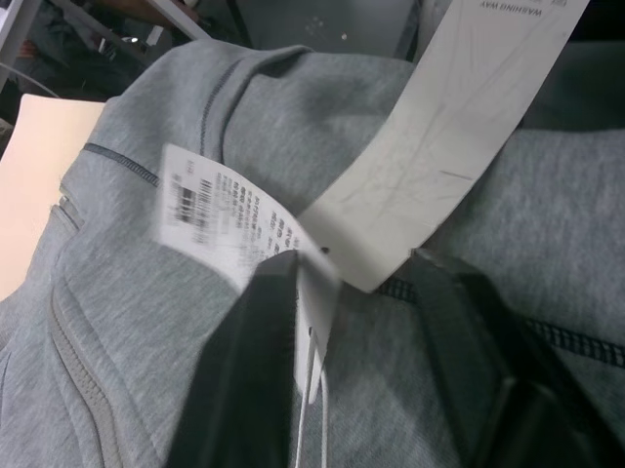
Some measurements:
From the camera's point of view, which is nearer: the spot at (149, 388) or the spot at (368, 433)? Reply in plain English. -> Of the spot at (149, 388) and the spot at (368, 433), the one in front from the camera's view is the spot at (368, 433).
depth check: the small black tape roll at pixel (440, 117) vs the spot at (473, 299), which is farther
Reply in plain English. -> This image doesn't seem to have a small black tape roll in it.
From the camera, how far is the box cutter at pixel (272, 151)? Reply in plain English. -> There isn't a box cutter in this view.
